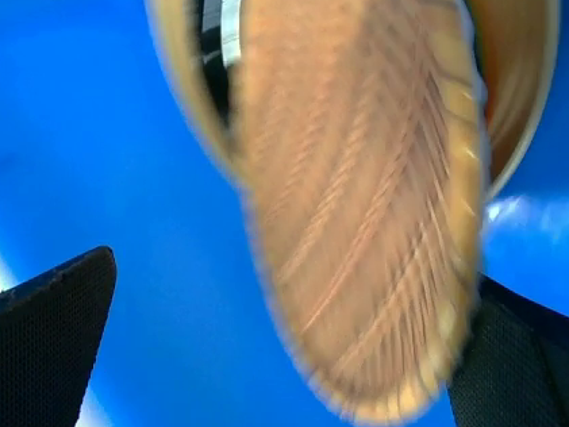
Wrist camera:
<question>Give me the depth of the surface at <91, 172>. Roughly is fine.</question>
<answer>0.27 m</answer>
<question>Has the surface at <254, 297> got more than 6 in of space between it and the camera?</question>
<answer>yes</answer>
